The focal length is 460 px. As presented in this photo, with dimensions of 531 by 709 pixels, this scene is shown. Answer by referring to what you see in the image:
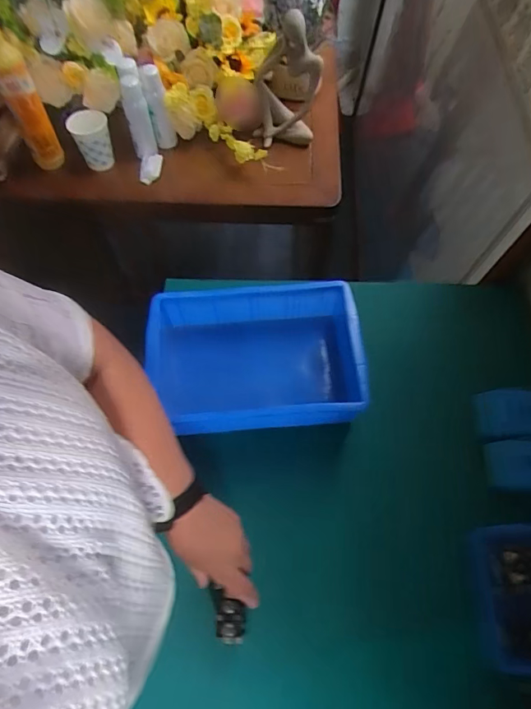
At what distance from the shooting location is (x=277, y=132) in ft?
3.18

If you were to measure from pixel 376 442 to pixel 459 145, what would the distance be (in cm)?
128.0

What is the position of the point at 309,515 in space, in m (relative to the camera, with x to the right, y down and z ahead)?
(0.057, 0.209, 0.595)

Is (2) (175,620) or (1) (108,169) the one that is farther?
(1) (108,169)

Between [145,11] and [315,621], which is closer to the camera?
[315,621]

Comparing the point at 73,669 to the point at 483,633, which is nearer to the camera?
the point at 73,669

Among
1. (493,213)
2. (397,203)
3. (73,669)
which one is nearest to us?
(73,669)

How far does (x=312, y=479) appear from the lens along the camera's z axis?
0.62 m

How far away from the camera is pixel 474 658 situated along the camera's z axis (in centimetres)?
49.1

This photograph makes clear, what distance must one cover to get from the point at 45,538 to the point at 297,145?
0.92 m

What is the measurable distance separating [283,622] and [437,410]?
344 millimetres

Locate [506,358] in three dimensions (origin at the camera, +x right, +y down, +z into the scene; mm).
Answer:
(344, 5, 653)

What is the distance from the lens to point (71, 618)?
24.6 cm

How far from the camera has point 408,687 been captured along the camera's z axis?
19.31 inches

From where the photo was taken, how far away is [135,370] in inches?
18.32

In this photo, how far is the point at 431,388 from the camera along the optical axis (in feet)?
2.18

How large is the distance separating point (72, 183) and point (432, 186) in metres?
1.23

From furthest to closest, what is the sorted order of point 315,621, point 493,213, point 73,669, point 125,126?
point 493,213 > point 125,126 > point 315,621 > point 73,669

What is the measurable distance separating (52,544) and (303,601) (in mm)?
383

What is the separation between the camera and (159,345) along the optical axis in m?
0.70

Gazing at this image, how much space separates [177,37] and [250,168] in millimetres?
354

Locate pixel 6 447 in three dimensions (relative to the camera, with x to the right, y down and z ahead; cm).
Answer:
(-14.3, 5.2, 25.4)

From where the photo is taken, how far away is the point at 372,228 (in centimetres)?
186.3
